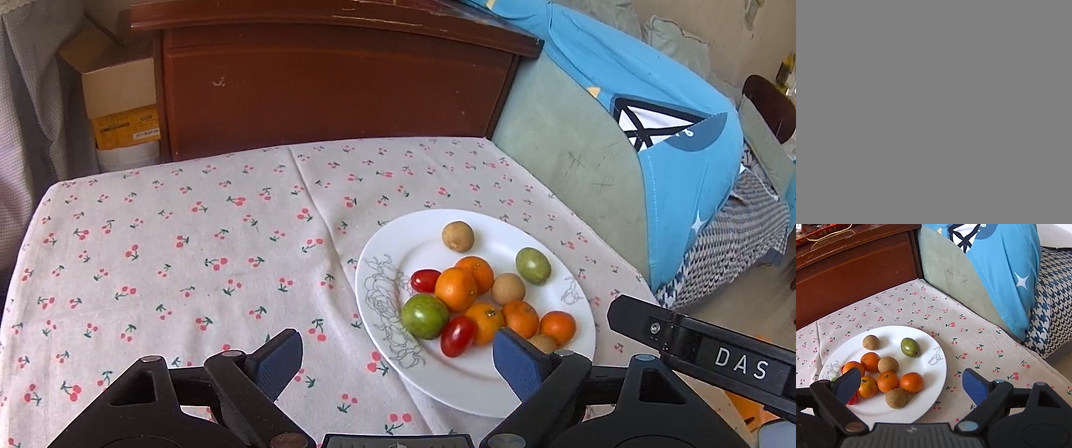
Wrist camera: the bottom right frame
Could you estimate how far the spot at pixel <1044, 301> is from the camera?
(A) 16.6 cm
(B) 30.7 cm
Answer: B
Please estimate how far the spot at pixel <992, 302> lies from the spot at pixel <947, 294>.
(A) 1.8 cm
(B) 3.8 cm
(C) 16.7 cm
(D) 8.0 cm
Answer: C
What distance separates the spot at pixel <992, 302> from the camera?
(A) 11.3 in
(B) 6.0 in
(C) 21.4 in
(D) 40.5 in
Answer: A
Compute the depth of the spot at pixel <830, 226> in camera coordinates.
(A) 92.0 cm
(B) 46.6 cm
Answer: B
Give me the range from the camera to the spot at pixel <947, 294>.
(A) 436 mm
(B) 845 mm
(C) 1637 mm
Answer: A
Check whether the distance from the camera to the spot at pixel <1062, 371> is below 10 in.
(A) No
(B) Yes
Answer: A
